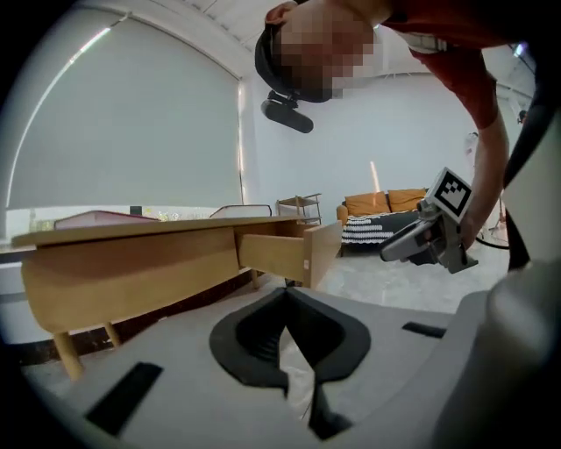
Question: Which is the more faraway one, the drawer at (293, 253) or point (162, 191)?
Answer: Point (162, 191)

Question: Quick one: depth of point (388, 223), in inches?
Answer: 40.5 in

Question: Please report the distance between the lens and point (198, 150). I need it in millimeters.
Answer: 896 mm

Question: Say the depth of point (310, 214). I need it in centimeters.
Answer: 201.0 cm

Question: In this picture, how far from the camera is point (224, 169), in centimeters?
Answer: 113.8 cm

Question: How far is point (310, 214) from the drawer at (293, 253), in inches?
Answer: 72.9 in

